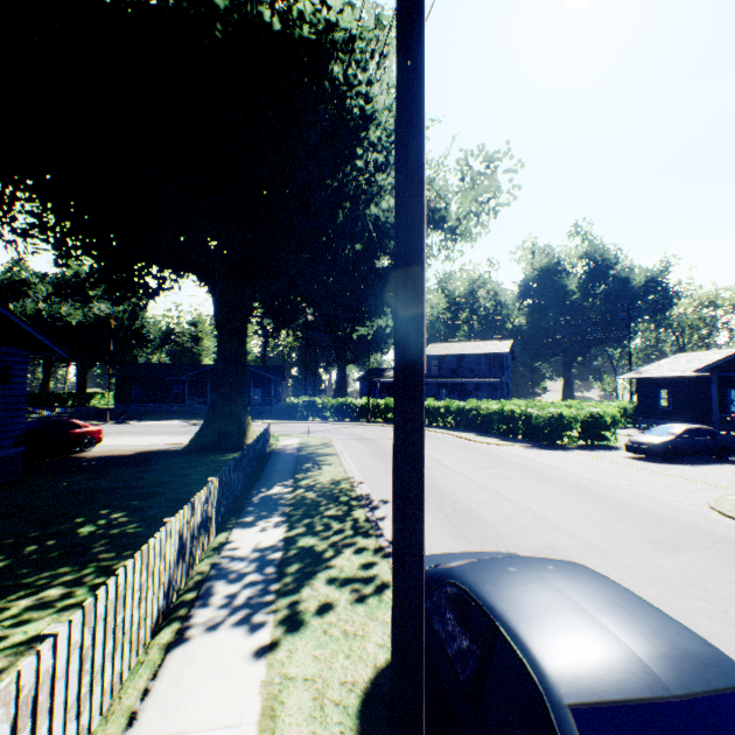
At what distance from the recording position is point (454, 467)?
15.6 m

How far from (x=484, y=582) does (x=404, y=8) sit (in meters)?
4.34

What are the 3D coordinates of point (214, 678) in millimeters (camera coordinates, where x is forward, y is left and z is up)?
(3977, 1641, -3328)

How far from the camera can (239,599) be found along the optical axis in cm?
549

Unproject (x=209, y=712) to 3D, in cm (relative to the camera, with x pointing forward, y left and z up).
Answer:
(356, 151, -331)

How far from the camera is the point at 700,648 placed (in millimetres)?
2373

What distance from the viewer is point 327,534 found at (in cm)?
794

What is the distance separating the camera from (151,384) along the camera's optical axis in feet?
159

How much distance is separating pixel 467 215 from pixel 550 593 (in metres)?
20.5

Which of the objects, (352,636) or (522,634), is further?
(352,636)

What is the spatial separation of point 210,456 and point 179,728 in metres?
15.1

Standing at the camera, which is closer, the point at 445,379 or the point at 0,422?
the point at 0,422

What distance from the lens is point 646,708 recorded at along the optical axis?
1.97 meters

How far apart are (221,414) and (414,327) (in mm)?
18394

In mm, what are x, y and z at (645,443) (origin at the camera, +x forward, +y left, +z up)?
(17885, -13314, -3664)

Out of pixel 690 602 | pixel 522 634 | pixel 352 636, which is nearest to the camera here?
pixel 522 634

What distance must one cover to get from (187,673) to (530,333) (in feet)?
271

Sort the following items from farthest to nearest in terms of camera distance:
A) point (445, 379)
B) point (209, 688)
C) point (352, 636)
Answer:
point (445, 379) → point (352, 636) → point (209, 688)

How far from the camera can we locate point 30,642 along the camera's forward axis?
15.2 feet

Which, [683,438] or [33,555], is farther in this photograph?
[683,438]

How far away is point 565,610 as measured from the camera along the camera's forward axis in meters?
2.66

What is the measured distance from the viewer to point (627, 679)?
2.10 meters

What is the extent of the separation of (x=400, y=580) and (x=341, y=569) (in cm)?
463
